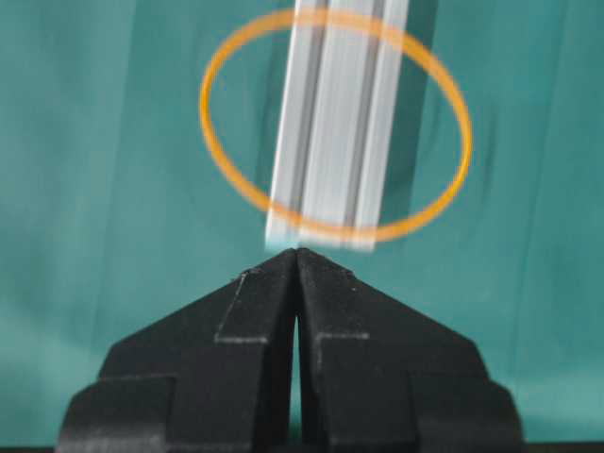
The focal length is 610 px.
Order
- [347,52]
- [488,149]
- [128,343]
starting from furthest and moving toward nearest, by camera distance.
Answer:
[488,149] → [347,52] → [128,343]

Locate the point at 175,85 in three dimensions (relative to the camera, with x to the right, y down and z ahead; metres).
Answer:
(-0.071, -0.086, 0.352)

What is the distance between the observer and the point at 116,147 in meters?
0.363

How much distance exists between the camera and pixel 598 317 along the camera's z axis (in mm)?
403

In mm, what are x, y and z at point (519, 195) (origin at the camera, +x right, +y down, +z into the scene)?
(139, -25, 385)

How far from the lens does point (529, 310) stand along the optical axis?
399mm

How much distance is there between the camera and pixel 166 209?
0.377 meters

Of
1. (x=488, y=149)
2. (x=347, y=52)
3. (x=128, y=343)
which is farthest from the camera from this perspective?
(x=488, y=149)

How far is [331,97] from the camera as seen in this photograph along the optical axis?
1.078ft

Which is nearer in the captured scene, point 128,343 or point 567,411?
point 128,343

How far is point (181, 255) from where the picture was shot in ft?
1.256

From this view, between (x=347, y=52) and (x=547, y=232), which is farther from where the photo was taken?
(x=547, y=232)

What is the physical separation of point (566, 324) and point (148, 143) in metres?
0.290

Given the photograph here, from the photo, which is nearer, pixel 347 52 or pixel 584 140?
pixel 347 52

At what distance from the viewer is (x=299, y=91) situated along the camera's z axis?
32.8cm

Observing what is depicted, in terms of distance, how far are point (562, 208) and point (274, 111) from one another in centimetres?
19.2

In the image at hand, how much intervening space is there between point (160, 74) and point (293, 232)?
117 mm

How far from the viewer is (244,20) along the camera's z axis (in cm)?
34.1

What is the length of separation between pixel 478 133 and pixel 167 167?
190 millimetres

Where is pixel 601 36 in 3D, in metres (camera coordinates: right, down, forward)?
(0.181, -0.119, 0.366)

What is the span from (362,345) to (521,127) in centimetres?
32.6

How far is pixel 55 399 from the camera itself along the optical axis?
1.260ft

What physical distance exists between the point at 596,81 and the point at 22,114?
336mm
